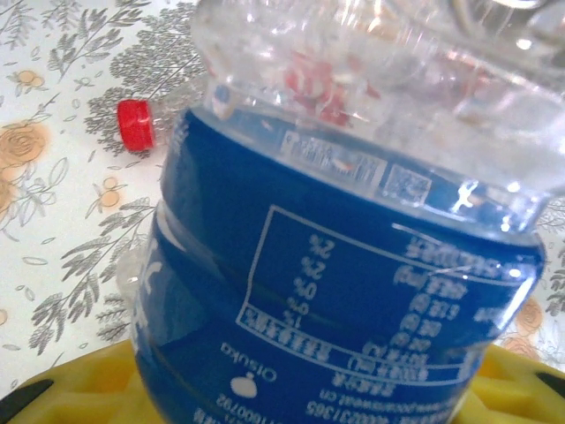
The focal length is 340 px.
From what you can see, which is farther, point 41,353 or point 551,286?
point 551,286

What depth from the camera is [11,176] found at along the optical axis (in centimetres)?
21.6

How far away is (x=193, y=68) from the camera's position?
27.5 cm

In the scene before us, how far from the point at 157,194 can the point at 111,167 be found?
3.6cm

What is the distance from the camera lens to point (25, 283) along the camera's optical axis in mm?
201

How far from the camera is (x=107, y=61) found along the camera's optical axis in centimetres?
25.7

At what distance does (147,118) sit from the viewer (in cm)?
20.9

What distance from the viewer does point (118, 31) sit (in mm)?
268

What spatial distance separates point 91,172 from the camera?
0.230 metres

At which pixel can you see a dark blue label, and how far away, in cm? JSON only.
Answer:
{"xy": [335, 292], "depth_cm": 3.7}

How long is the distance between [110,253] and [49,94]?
123 millimetres

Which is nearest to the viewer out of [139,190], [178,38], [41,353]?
[41,353]

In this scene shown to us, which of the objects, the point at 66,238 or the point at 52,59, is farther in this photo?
the point at 52,59

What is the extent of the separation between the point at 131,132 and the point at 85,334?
12.3 centimetres

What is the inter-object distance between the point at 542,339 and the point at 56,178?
38.6 centimetres

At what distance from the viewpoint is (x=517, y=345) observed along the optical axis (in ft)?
0.891

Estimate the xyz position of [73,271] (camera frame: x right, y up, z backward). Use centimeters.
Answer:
(-13.0, -3.6, -20.9)

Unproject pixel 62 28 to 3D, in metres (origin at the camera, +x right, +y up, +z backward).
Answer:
(-0.168, 0.138, -0.256)
